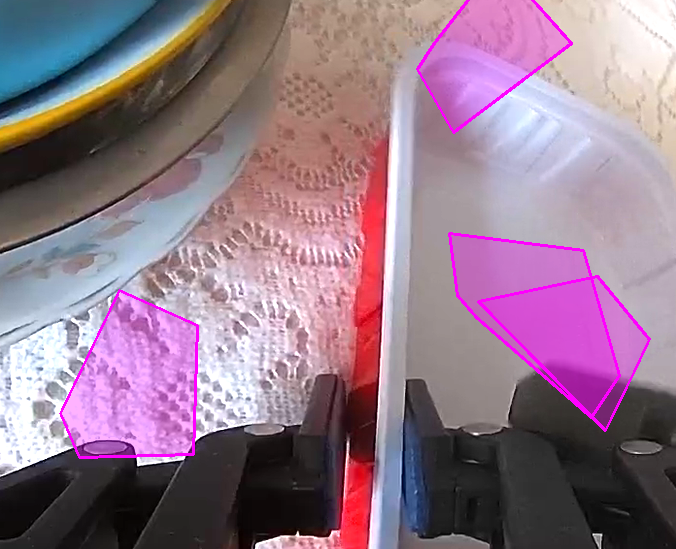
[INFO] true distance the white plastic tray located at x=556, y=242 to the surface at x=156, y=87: 14.5 cm
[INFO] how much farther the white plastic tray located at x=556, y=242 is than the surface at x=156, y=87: 10.8 cm
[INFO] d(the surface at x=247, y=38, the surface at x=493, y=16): 18.0 cm
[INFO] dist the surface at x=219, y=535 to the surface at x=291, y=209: 12.6 cm
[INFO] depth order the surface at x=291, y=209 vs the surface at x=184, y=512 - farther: the surface at x=291, y=209
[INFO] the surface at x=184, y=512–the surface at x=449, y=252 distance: 13.2 cm
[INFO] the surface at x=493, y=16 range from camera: 27.6 cm
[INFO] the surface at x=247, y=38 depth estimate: 12.6 cm
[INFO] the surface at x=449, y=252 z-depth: 19.8 cm
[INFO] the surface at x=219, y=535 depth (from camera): 7.5 cm
